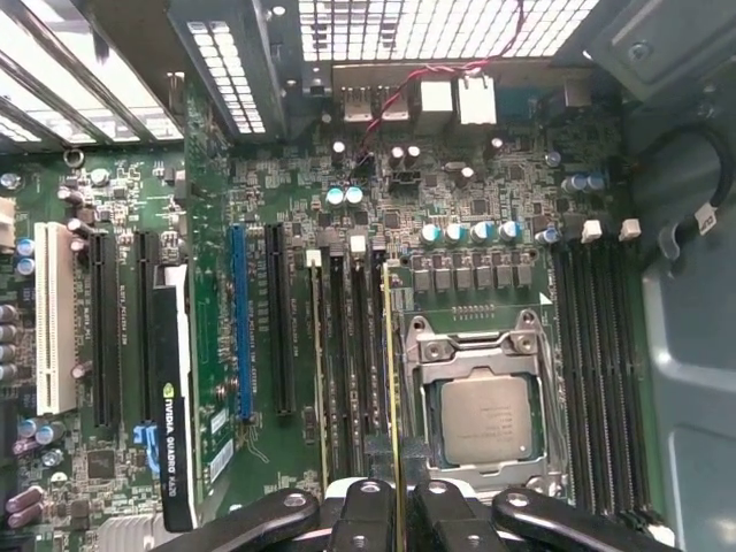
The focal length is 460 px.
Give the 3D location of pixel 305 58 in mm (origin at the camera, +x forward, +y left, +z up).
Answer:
(191, 26, 95)

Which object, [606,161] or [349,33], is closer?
[349,33]

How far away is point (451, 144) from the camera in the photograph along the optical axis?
0.764ft

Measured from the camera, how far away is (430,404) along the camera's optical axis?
22.1 centimetres

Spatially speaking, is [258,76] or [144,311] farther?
[144,311]

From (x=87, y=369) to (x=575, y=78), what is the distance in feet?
0.874

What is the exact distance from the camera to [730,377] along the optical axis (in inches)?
7.49

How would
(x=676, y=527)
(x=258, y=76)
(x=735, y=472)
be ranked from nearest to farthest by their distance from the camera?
1. (x=258, y=76)
2. (x=735, y=472)
3. (x=676, y=527)

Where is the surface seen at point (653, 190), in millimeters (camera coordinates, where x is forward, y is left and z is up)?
(225, -143, 46)

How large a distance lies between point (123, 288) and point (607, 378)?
0.798ft

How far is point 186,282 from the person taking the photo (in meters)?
0.155

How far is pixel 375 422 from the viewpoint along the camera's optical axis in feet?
0.720

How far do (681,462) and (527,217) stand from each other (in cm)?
14.0

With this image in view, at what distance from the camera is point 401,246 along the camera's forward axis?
0.229 metres

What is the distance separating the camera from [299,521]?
9.5 cm

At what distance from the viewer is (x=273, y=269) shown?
0.709 feet

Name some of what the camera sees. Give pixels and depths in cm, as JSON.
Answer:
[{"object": "silver-framed processor socket", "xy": [485, 408], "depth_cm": 21.8}, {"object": "black graphics card", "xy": [173, 403], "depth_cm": 14.9}]

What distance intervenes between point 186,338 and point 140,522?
0.360 feet
